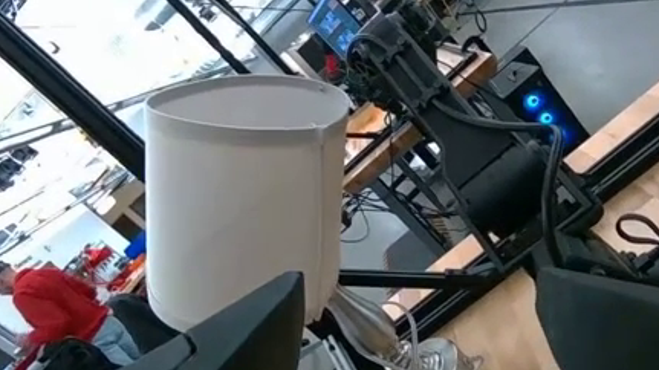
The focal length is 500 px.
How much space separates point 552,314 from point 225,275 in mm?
413

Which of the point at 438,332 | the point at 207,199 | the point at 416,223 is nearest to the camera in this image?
the point at 207,199

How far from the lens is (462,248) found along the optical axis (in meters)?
0.888

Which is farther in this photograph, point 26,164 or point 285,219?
point 26,164

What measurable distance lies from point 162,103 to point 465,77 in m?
1.507

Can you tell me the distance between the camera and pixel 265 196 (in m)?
0.467

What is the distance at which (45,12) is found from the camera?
3805 millimetres

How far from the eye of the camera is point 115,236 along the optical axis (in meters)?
5.340

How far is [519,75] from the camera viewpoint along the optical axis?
8.698 feet

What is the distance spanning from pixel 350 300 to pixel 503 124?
1.117 feet

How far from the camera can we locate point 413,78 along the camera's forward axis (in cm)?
42.3

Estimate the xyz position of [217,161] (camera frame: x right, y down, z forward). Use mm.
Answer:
(-97, -21, 455)

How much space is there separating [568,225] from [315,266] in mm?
273

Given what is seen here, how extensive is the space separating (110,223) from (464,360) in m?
5.298

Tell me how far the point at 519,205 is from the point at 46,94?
614mm

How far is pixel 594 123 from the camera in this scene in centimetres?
272.8

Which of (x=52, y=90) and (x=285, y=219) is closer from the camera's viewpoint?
(x=285, y=219)

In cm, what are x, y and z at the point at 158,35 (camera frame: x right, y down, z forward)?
(-150.9, -132.5, 467.4)

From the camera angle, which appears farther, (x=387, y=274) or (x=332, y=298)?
(x=387, y=274)

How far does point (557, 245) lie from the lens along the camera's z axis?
0.303 m

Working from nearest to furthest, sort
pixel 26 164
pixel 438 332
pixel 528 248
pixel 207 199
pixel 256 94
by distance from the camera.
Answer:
1. pixel 528 248
2. pixel 207 199
3. pixel 256 94
4. pixel 438 332
5. pixel 26 164

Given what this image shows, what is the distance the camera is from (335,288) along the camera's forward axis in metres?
0.583

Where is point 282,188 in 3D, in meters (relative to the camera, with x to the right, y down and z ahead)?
(-0.043, 0.004, 0.472)
